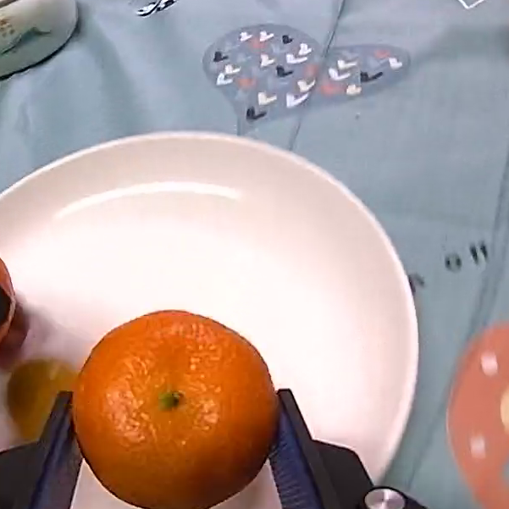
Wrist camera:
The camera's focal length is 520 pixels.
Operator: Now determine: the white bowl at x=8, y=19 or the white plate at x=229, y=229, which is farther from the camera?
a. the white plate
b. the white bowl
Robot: b
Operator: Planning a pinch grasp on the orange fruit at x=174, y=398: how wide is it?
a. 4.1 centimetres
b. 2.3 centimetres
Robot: a
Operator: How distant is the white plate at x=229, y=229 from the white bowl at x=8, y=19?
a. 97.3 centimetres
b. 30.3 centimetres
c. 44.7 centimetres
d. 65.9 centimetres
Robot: b
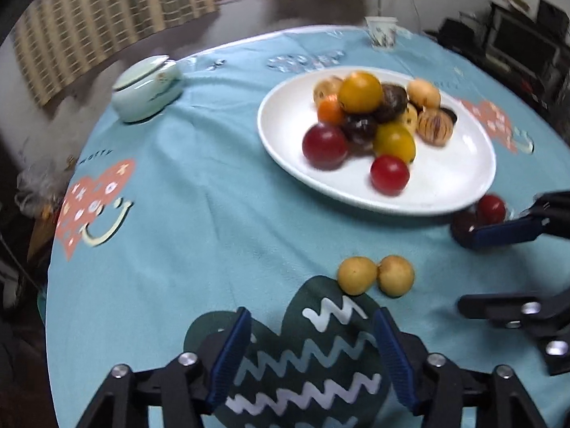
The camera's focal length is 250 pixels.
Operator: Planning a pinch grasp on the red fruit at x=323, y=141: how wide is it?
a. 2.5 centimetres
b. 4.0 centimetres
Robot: b
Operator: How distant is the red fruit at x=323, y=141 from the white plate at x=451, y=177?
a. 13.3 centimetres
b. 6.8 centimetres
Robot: a
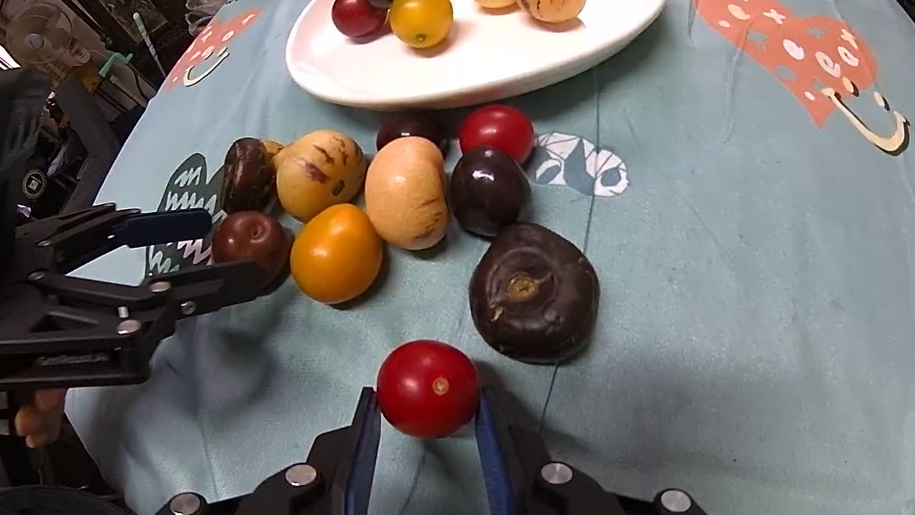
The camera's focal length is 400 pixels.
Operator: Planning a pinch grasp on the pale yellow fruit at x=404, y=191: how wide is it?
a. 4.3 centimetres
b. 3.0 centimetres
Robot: b
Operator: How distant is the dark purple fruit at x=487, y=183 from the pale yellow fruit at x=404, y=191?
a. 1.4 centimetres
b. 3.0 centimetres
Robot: b
